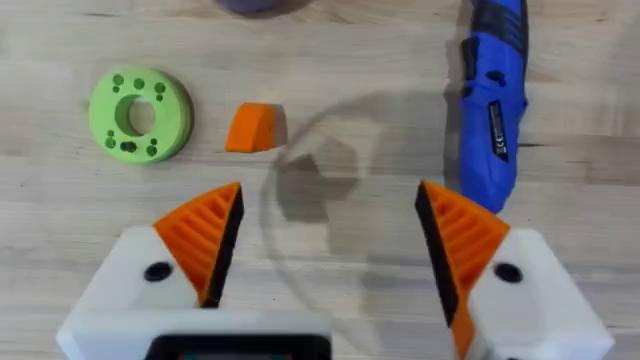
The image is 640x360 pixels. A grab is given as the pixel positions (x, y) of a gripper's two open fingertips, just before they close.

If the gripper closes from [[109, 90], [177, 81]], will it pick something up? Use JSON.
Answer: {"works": false, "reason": "too_narrow"}

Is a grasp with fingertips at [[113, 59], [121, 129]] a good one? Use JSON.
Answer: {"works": false, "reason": "finger_hits_object"}

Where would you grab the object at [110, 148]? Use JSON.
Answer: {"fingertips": [[146, 112], [149, 58]]}

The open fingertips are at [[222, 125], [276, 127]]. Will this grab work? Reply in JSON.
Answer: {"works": true}

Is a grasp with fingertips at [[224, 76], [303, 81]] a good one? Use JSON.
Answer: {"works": false, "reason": "misses"}

